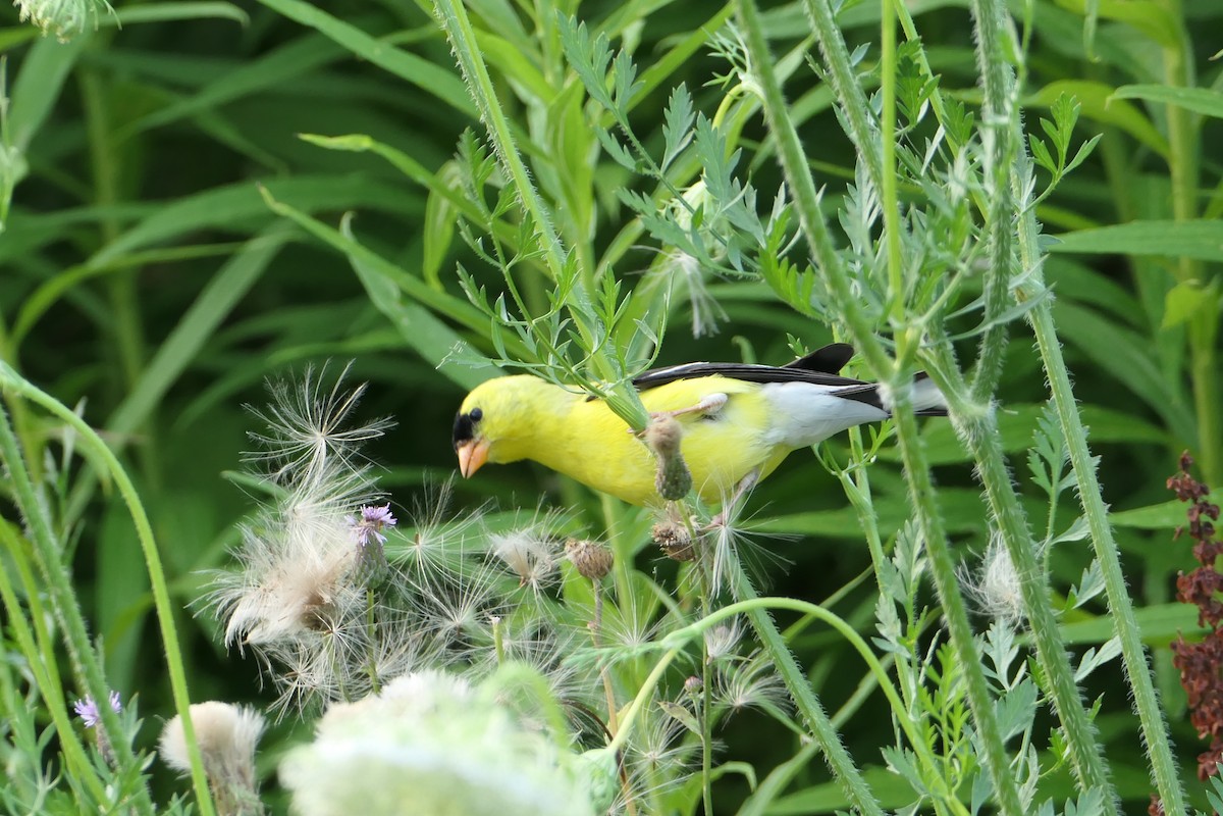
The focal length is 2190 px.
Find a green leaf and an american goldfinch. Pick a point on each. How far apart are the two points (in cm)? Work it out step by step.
Green leaf: pixel (417, 323), depth ~ 61.6 cm
American goldfinch: pixel (703, 413), depth ~ 58.2 cm
Offset across the image ~ 8.3 cm
Depth offset = 61.6 - 58.2 = 3.4 cm
Distance = sqrt(offset across the image**2 + depth offset**2) = sqrt(8.3**2 + 3.4**2) = 9.0 cm
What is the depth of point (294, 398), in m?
0.48
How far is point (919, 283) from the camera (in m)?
0.37
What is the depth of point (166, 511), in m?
0.78
